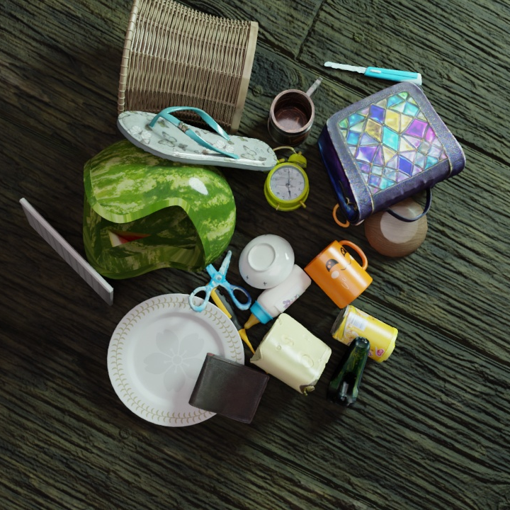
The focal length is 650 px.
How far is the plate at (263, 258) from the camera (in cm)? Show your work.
Opposite edges: (238, 261), (294, 261)
True size ≈ 9.9 cm
Apparent size = 294 - 238 = 56 px
Depth = focal length · true size / apparent size = 650 · 9.9 / 56 = 114.9 cm
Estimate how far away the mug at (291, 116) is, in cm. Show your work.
Opposite edges: (321, 78), (279, 144)
True size ≈ 13.8 cm
Apparent size = √((321 - 279)² + (144 - 78)²) = 78 px
Depth = focal length · true size / apparent size = 650 · 13.8 / 78 = 115.0 cm
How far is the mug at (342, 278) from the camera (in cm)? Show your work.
Opposite edges: (322, 250), (362, 292)
True size ≈ 10.4 cm
Apparent size = √((362 - 322)² + (292 - 250)²) = 58 px
Depth = focal length · true size / apparent size = 650 · 10.4 / 58 = 116.6 cm
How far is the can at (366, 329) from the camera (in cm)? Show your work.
Opposite edges: (336, 318), (393, 349)
True size ≈ 11.7 cm
Apparent size = √((393 - 336)² + (349 - 318)²) = 65 px
Depth = focal length · true size / apparent size = 650 · 11.7 / 65 = 117.0 cm
